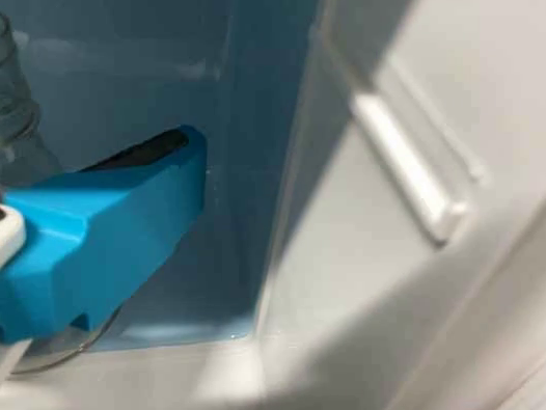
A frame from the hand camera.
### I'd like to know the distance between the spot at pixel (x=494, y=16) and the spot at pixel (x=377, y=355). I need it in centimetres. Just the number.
6.6

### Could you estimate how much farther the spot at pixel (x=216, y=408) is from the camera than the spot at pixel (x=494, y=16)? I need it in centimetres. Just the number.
13.8

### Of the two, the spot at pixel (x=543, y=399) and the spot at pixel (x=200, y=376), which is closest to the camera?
spot at pixel (x=543, y=399)

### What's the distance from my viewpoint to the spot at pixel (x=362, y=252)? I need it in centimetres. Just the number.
10.0

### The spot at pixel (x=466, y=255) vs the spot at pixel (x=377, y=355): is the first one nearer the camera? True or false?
true

